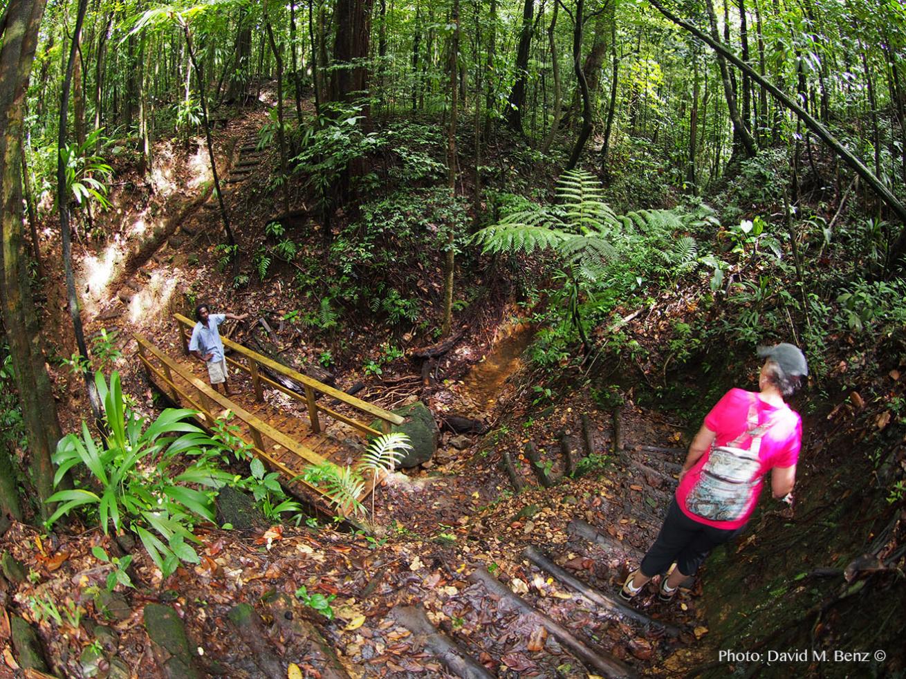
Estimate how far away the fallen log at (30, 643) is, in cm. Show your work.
Edge pixels: (12, 614), (48, 672)
Actual span ≈ 31.5 cm
Span in the image = √((48 - 12)² + (672 - 614)²) = 68 px
Focal length ≈ 520 px
Distance = focal length · actual span / span in the image = 520 · 31.5 / 68 = 240.9 cm
